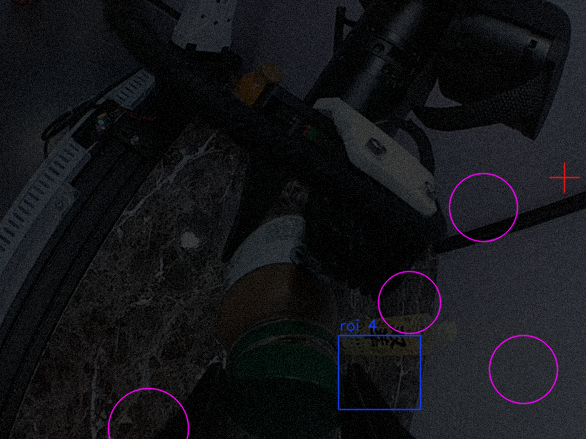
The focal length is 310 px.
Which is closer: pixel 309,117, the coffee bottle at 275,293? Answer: The coffee bottle at 275,293.
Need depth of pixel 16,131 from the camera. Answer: About 301 millimetres.
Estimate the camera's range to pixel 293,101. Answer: About 138 millimetres.
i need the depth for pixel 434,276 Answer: About 762 millimetres.
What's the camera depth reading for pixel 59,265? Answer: About 306 millimetres.
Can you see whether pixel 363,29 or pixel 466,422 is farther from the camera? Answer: Pixel 466,422.
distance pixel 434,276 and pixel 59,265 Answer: About 813 millimetres.
